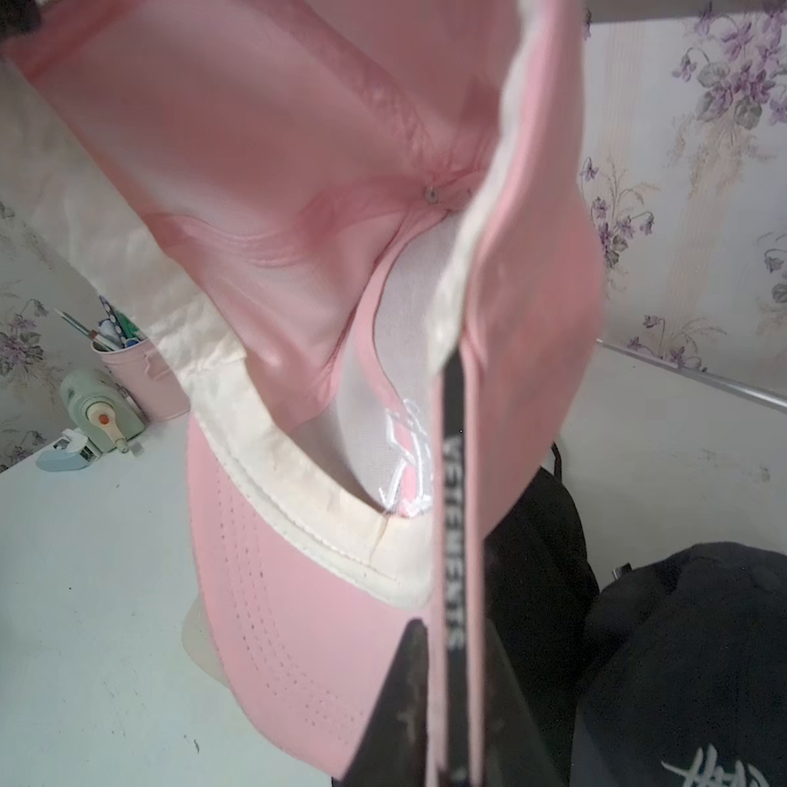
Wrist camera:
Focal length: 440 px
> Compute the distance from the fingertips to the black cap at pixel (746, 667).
10.2 in.
